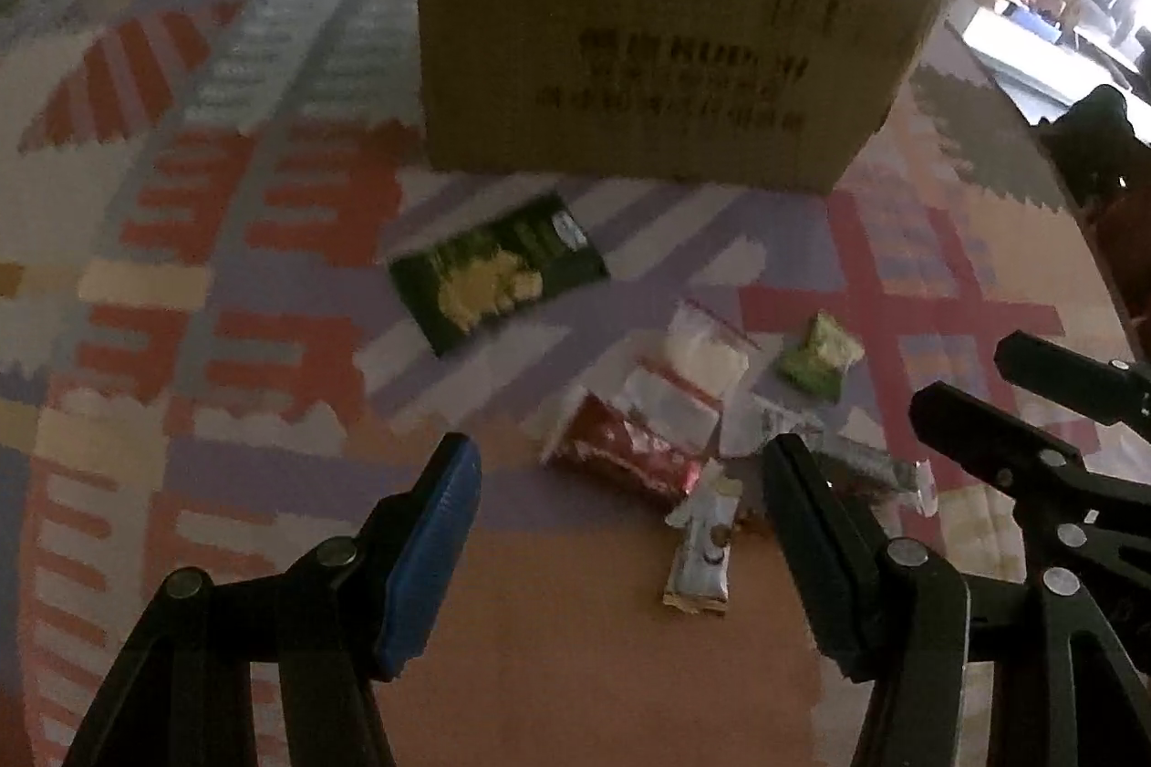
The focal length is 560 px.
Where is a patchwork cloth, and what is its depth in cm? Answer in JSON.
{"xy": [164, 176], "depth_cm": 24.2}
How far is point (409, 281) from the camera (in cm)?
23.5
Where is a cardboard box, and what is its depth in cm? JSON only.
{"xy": [636, 4], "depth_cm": 19.7}
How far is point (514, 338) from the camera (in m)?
0.236
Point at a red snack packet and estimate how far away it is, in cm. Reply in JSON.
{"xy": [595, 440], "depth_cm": 20.3}
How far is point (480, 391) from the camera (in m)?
0.221
